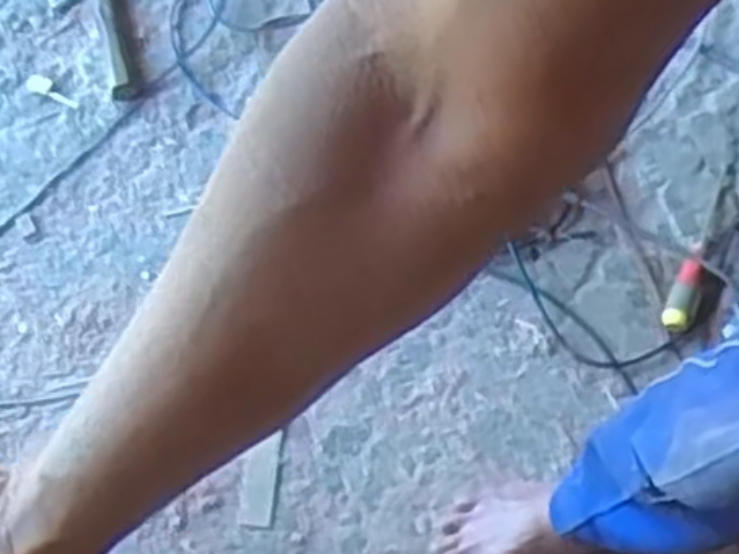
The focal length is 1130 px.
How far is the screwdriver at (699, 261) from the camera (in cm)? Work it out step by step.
Opposite edges: (736, 171), (665, 330)
Physical size across the view: about 20.3 cm
Size in the image = sqrt((736 - 665)^2 + (330 - 171)^2) = 174 px
Depth = focal length * physical size / size in the image = 1130 * 20.3 / 174 = 131.8 cm
